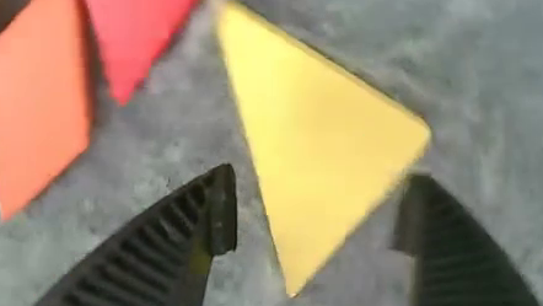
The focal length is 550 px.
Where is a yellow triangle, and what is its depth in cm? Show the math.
Pixel: (331, 140)
Endpoints: (250, 145), (399, 105)
Size in the image = sqrt((399 - 250)^2 + (145 - 105)^2) = 154 px
Real size ≈ 4.3 cm
Distance from the camera = focal length * real size / size in the image = 550 * 4.3 / 154 = 15.4 cm
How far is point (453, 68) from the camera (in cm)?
15.6
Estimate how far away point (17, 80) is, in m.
0.142
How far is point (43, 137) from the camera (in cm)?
14.8
